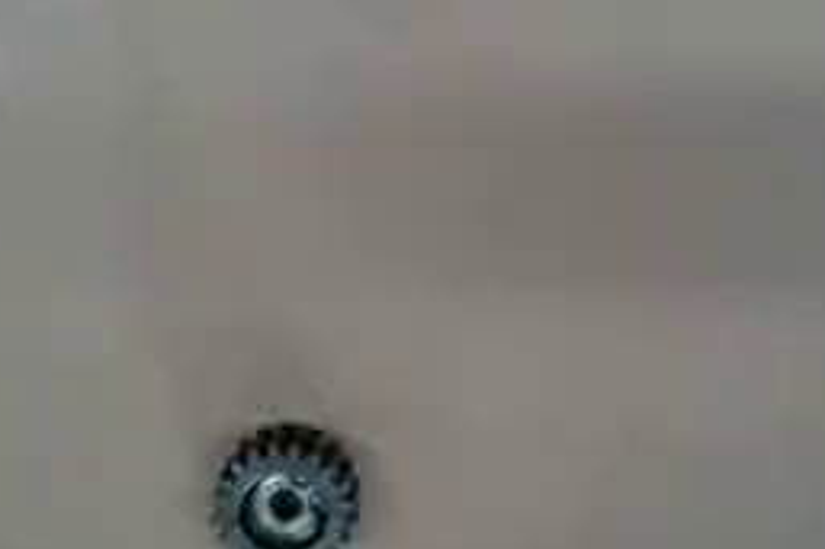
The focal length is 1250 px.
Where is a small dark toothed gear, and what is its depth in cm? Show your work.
Location: (287, 508)
Opposite edges: (216, 499), (357, 499)
Apparent size = 357 - 216 = 141 px
Actual size ≈ 2.1 cm
Distance from the camera = focal length * actual size / apparent size = 1250 * 2.1 / 141 = 18.6 cm
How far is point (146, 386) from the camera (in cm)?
18.8
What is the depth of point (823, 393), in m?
0.19
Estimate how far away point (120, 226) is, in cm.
18.3
